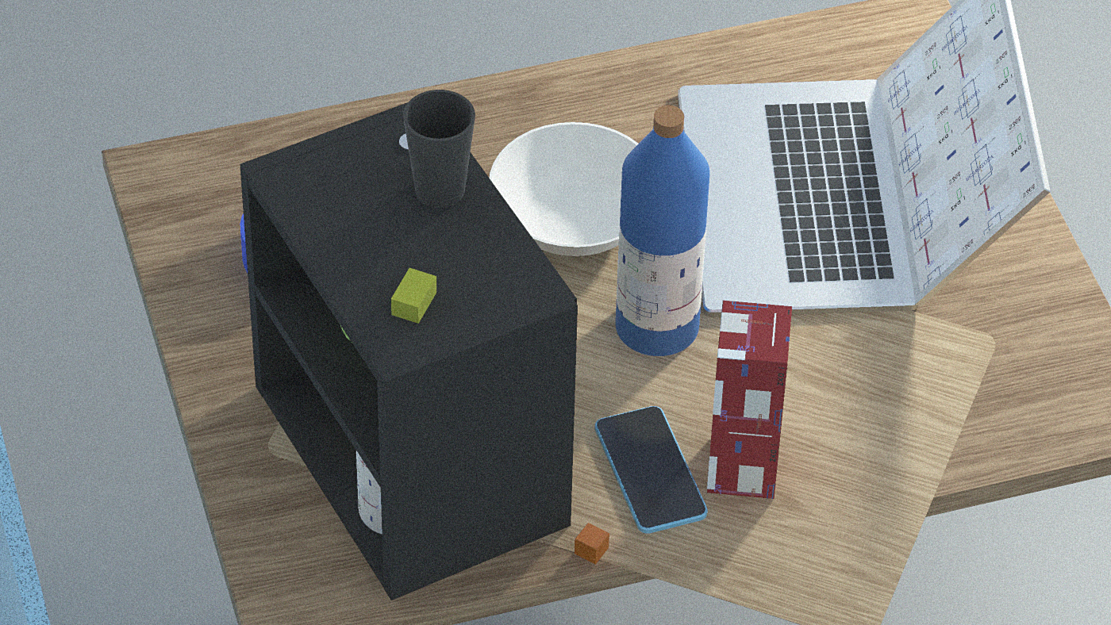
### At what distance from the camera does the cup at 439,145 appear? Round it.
11 feet.

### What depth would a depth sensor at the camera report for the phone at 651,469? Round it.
12 feet.

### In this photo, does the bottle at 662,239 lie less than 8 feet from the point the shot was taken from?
No.

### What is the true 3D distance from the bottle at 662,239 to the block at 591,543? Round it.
1 foot.

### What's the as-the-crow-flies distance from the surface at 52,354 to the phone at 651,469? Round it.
4 feet.

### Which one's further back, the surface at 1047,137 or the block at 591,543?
The surface at 1047,137.

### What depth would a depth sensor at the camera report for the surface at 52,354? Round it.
15 feet.

